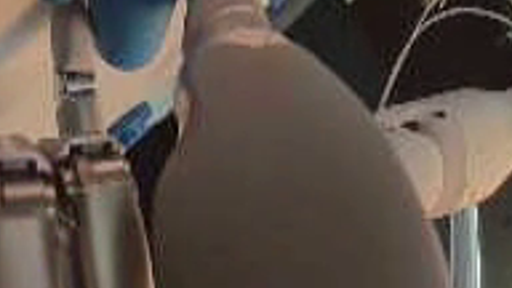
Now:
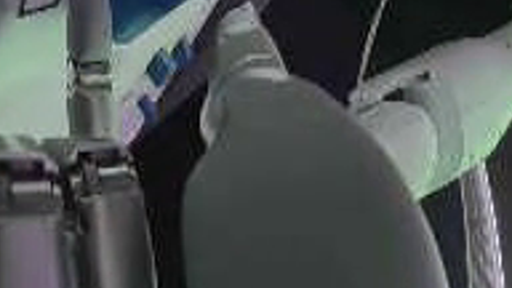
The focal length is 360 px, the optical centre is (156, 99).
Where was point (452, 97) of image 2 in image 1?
[462, 138]
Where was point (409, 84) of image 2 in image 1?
[425, 118]
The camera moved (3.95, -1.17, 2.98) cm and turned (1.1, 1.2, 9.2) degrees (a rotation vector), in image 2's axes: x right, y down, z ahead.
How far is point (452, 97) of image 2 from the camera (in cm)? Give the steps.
In image 1: (462, 138)
Lens distortion: too large to triangulate
Depth by eye ≈ 28.6 cm
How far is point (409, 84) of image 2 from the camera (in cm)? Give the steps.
In image 1: (425, 118)
Lens distortion: too large to triangulate
Depth by eye ≈ 31.4 cm
